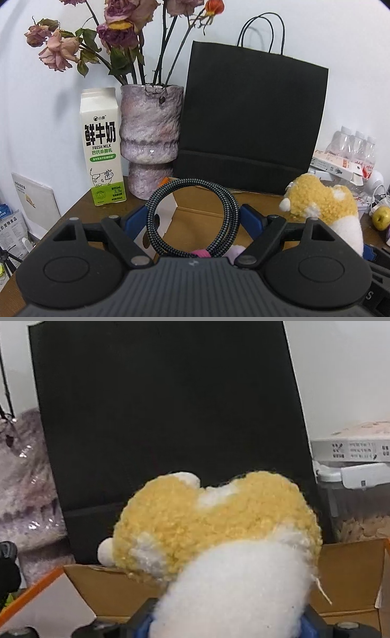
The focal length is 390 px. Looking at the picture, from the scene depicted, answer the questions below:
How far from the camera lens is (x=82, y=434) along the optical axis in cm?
36.9

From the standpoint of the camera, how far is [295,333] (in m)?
0.396

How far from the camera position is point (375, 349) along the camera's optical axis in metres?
0.376

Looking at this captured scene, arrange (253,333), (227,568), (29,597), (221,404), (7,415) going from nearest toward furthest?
(227,568) < (253,333) < (221,404) < (29,597) < (7,415)

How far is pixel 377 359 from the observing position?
14.90 inches

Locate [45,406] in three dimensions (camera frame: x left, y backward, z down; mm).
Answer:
(152, -375, -76)

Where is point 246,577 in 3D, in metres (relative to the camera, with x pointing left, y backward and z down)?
(-0.016, -0.120, 0.030)

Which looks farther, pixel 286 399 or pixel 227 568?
pixel 286 399

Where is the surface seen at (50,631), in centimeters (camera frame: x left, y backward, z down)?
(14.5, -34.7, 14.5)

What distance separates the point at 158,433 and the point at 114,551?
17.9 cm

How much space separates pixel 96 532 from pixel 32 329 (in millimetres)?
223

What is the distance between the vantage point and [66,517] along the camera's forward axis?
396 millimetres

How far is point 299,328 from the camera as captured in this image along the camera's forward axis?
394 millimetres

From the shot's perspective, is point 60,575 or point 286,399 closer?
point 286,399

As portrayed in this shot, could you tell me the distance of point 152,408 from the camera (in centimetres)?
34.1

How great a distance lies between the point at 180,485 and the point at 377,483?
0.198 m

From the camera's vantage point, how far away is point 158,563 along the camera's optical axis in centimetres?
16.0

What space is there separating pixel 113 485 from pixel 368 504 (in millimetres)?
236

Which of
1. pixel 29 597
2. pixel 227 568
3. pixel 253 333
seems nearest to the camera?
pixel 227 568

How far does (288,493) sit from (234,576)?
0.154 ft

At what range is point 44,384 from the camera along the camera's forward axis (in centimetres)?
37.0

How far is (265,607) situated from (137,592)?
0.937 feet

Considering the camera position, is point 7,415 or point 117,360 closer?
point 117,360
